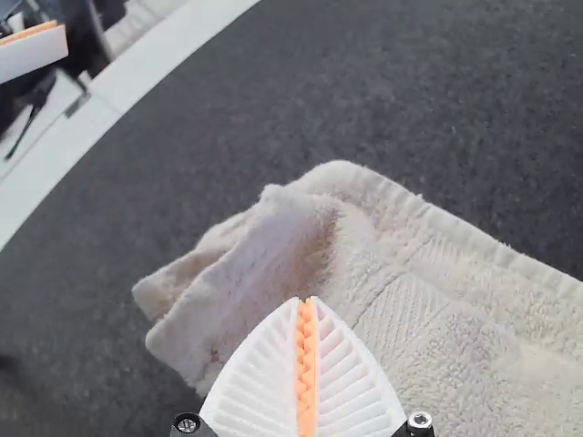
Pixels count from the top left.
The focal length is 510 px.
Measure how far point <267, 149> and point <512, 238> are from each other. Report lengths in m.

0.158 metres.

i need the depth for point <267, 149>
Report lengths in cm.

29.5 centimetres.

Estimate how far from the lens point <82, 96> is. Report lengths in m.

0.587 metres.

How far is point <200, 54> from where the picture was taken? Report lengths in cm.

43.9 centimetres.

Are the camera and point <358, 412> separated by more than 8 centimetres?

Yes.

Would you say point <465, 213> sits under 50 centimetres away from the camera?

Yes.

